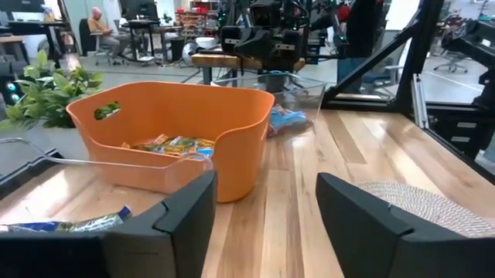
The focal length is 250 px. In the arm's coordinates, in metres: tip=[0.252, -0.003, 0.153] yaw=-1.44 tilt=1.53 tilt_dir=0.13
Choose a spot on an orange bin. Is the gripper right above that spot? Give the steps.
Orange bin: at (167, 144)
Going straight down, the gripper lands: below the picture
Error right in the picture ≈ -0.153 m
Error up in the picture ≈ 0.313 m
Picture right, in the arm's axes = (cos(yaw), sin(yaw)) = (cos(-1.44), sin(-1.44)) = (0.130, -0.991)
Picture up, in the arm's axes = (-sin(yaw), cos(yaw)) = (0.991, 0.130)
Move = error right × picture right + error up × picture up = -0.153 × (0.130, -0.991) + 0.313 × (0.991, 0.130) = (0.290, 0.192) m
Goal = tip + move = (0.252, -0.003) + (0.290, 0.192) = (0.542, 0.189) m
Distance to move = √(0.290² + 0.192²) = 0.348 m
Lined up (within 0.02 m)? 0.348 ≥ 0.02, so no
